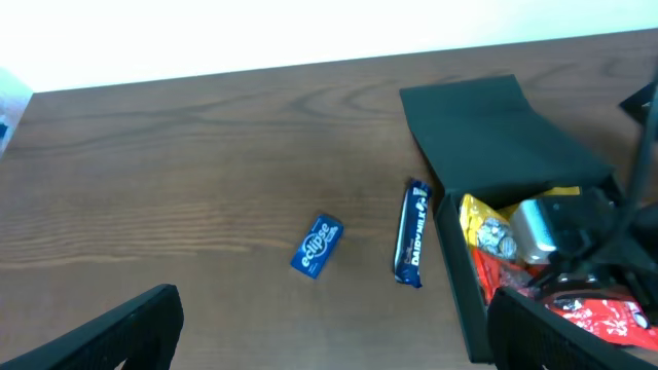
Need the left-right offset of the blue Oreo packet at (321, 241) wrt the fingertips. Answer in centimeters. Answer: left 1.3 centimetres
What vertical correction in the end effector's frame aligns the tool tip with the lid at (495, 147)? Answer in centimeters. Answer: down 8.5 centimetres
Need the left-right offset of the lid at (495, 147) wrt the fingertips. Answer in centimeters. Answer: right 22.9 centimetres
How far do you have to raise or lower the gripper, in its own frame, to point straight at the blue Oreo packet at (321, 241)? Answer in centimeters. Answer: down 18.5 centimetres
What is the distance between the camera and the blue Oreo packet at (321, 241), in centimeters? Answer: approx. 43.7 centimetres
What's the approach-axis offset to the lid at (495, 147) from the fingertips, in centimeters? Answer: approx. 37.2 centimetres
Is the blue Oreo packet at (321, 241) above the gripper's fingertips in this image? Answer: yes
